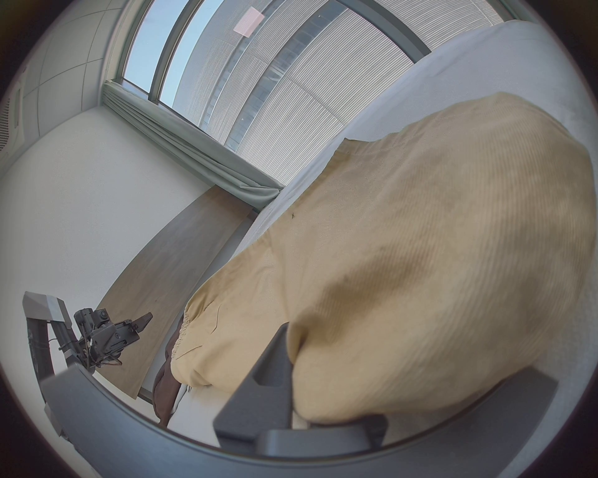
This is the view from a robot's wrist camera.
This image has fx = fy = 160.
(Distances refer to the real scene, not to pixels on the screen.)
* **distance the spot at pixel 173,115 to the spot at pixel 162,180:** 0.55m
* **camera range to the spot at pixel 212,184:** 1.22m
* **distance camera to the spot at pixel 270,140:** 1.06m
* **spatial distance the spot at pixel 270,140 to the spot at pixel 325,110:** 0.44m
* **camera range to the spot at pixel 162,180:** 0.99m
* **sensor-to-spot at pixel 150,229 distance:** 0.81m
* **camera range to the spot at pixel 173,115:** 0.89m
